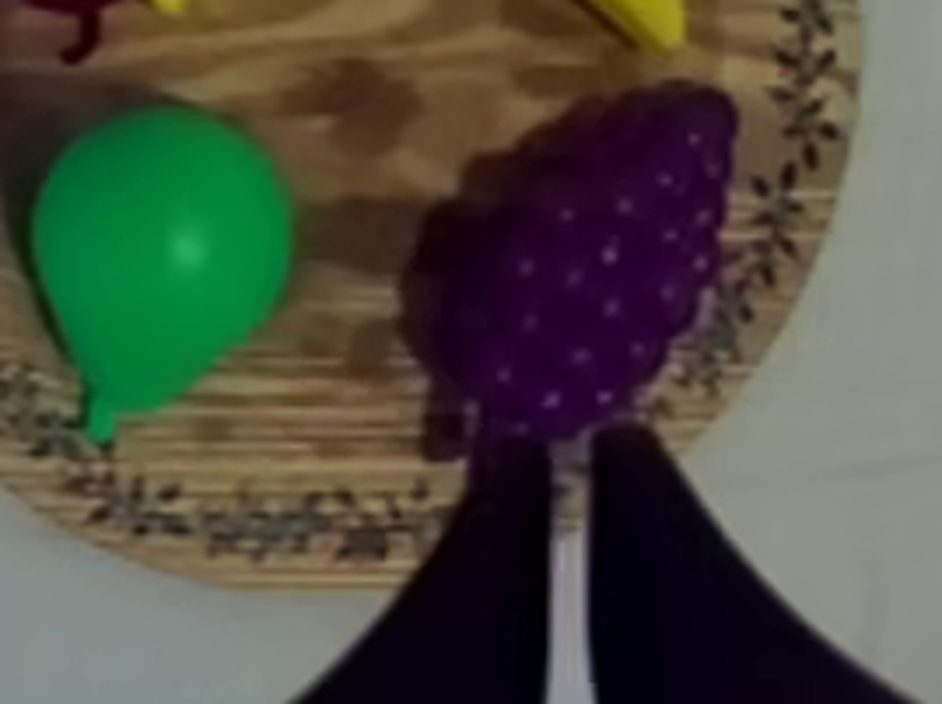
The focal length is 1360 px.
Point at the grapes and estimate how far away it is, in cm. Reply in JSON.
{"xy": [590, 264], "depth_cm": 40.1}
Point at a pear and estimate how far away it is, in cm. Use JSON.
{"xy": [166, 246], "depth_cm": 34.7}
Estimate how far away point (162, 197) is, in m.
0.35
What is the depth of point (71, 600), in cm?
39.4
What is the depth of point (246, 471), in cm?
41.4
